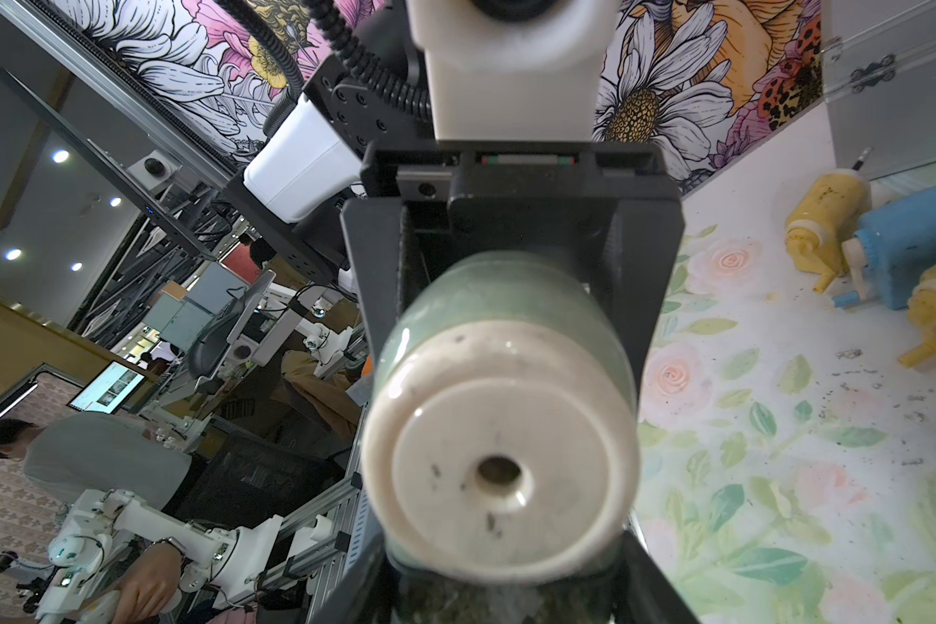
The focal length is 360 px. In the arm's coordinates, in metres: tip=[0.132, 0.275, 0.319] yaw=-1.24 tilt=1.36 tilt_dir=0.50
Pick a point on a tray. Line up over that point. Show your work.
Tray: pixel (498, 616)
Where the gripper would land: (503, 547)
Error right in the picture ≈ 0.007 m
Error up in the picture ≈ -0.017 m
Picture right, in the arm's axes = (cos(yaw), sin(yaw)) = (cos(-1.24), sin(-1.24)) = (0.325, -0.946)
Picture up, in the arm's axes = (-sin(yaw), cos(yaw)) = (0.946, 0.325)
Move = error right * picture right + error up * picture up = 0.007 * (0.325, -0.946) + (-0.017) * (0.946, 0.325) = (-0.014, -0.012) m
Target = tip + move = (0.132, 0.275) + (-0.014, -0.012) = (0.118, 0.263) m
Distance to move = sqrt((-0.014)^2 + (-0.012)^2) = 0.018 m
Already lined up (within 0.02 m)? 0.018 < 0.02, so yes
